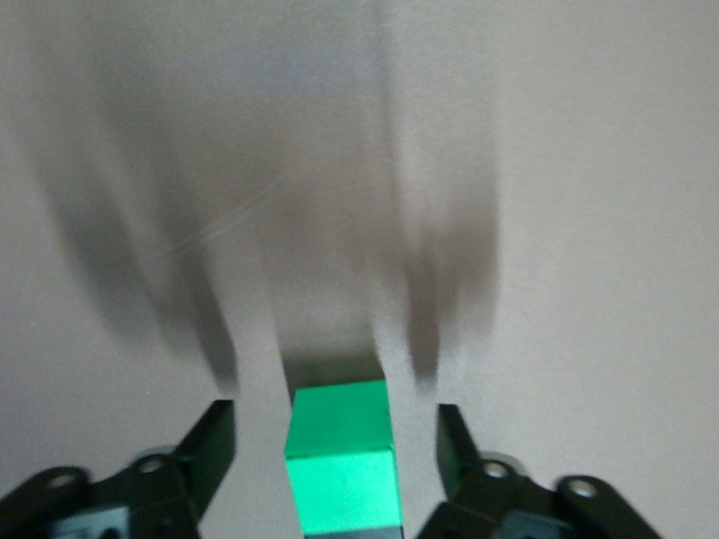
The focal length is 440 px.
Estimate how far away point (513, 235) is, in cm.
14.5
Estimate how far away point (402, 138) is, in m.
0.135
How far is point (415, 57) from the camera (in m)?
0.127
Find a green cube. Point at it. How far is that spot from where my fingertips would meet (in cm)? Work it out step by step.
Where the fingertips would meet: pixel (335, 438), depth: about 16.4 cm
Green cube: pixel (340, 463), depth: about 12.5 cm
Forward = object depth - fingertip depth = 12.5 - 16.4 = -3.9 cm
Right of the fingertips: about 0.4 cm
Down from the fingertips: about -0.8 cm
Total distance = sqrt(forward^2 + right^2 + down^2) = sqrt((-3.9)^2 + 0.4^2 + (-0.8)^2) = 4.0 cm
